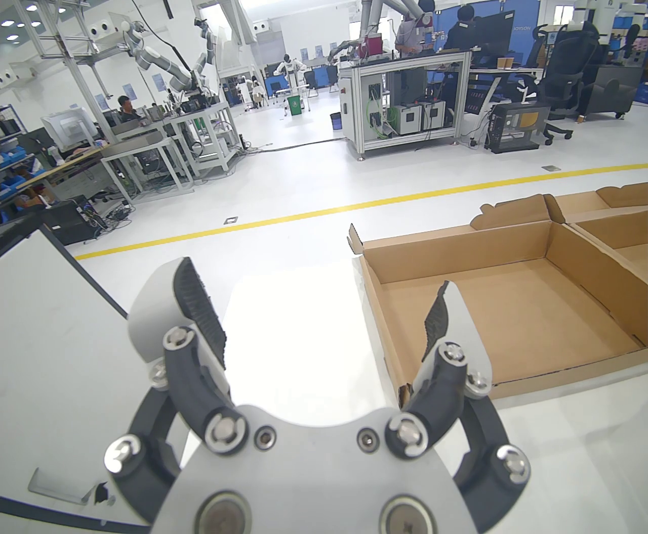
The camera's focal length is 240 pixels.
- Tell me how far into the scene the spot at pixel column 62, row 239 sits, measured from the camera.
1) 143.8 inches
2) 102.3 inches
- 2
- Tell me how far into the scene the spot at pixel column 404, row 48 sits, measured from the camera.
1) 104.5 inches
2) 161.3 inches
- 1
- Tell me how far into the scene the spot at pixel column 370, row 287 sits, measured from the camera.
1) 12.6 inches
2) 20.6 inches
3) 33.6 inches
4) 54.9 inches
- 1
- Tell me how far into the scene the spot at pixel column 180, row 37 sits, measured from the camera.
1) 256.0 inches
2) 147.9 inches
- 2
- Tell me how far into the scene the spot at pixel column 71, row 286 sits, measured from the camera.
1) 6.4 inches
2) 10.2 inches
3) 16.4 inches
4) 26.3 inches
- 3
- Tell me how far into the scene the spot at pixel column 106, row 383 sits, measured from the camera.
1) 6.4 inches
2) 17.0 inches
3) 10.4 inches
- 2
